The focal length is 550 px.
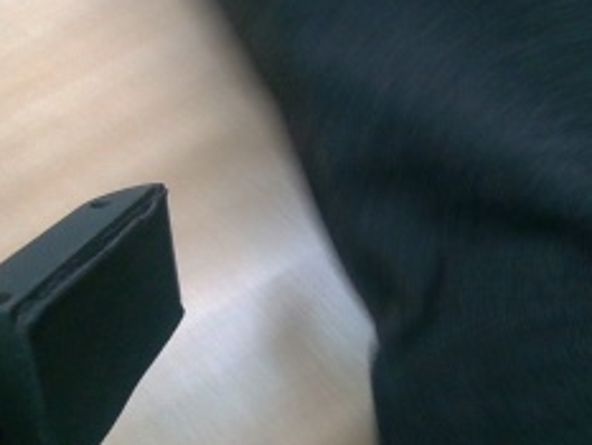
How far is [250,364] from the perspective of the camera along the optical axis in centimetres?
13.1

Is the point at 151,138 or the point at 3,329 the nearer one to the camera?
the point at 3,329

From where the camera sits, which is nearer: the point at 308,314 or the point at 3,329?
the point at 3,329

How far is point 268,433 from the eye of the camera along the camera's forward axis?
0.125 metres

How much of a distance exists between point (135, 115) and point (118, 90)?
10mm

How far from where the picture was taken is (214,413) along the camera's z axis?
0.130 m

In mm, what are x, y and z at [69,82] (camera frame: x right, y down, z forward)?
(-62, -39, 165)

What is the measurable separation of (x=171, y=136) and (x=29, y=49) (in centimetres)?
5.6

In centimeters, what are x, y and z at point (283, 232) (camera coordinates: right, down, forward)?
(-0.2, 0.2, 13.6)

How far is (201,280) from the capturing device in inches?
5.46

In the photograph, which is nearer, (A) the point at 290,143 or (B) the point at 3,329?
(B) the point at 3,329

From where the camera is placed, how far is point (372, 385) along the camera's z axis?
4.45 inches

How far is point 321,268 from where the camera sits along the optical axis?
131 millimetres

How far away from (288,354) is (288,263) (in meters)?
0.021

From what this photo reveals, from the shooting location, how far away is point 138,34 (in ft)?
0.533

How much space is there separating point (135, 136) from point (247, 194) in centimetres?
3.6

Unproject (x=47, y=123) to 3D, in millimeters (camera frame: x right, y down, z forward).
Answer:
(-67, -27, 165)

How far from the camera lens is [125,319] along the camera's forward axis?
0.087 metres

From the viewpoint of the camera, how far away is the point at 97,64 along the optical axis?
164 millimetres

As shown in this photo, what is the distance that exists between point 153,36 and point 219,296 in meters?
0.076
